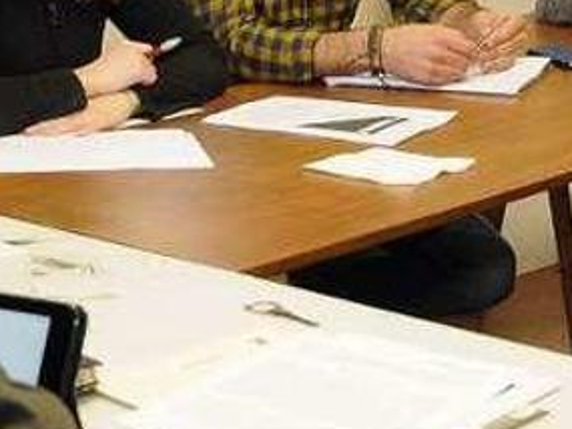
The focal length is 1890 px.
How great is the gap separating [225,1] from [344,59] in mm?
232

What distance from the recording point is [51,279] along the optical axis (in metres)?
2.03

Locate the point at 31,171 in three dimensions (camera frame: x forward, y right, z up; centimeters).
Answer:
(250, -34, 6)

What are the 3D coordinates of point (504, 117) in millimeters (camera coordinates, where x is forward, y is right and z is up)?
(2849, 328, 146)

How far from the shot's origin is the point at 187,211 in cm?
231

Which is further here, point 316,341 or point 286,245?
point 286,245

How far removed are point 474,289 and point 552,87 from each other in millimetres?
371

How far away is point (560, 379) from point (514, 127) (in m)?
1.12

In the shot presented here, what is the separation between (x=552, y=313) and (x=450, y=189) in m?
1.87

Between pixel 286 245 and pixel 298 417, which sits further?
pixel 286 245

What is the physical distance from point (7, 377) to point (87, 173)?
4.35 ft

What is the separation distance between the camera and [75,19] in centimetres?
288

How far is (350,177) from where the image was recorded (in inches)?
97.7

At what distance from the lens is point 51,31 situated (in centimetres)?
284

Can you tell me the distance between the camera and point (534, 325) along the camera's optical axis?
4143mm

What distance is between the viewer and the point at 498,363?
67.8 inches

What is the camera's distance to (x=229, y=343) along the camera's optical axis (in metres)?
1.79

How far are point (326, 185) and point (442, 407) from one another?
2.84 feet

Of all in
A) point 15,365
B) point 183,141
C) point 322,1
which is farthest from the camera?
point 322,1

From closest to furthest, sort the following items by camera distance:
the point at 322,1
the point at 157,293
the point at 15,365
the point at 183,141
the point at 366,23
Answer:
the point at 15,365 → the point at 157,293 → the point at 183,141 → the point at 322,1 → the point at 366,23

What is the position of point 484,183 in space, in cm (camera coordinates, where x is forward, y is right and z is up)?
(246, 26, 4)

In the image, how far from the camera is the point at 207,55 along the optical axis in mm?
2951

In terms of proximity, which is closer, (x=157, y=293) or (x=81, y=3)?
(x=157, y=293)
